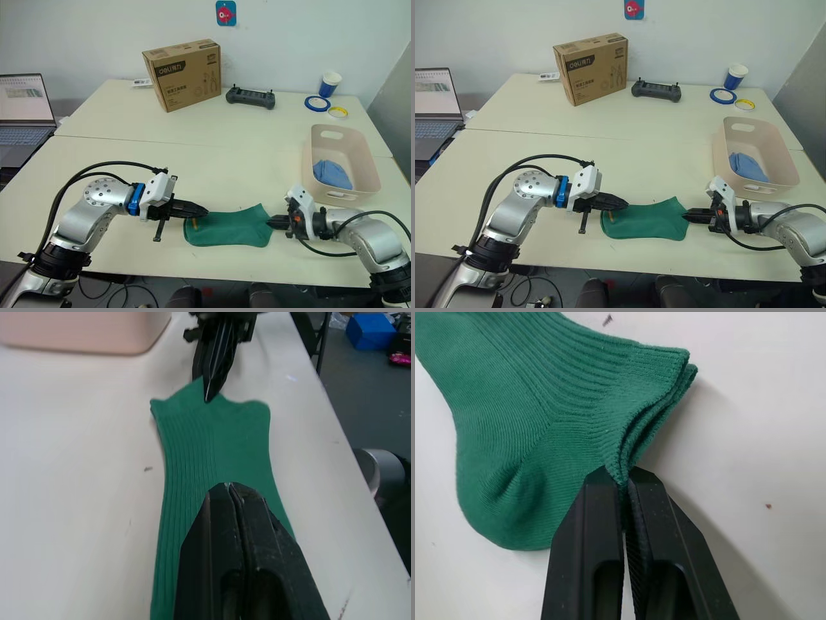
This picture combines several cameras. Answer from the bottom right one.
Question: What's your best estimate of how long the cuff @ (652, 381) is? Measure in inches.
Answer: 1.6 inches

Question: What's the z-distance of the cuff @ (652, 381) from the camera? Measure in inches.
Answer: 3.7 inches

